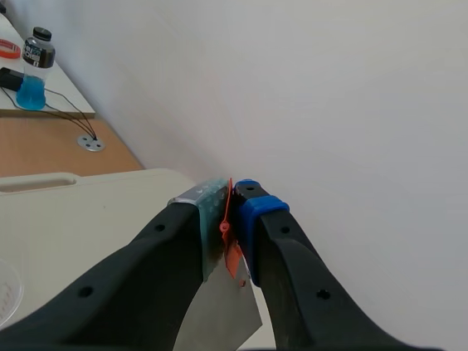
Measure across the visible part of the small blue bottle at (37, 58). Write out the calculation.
True span ≈ 22.5 cm
Opposite edges: (29, 108), (43, 28)
Span in pixels = √((43 - 29)² + (108 - 28)²) = 81 px
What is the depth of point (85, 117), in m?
1.023
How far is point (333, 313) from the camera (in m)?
0.060
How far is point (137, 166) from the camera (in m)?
0.973
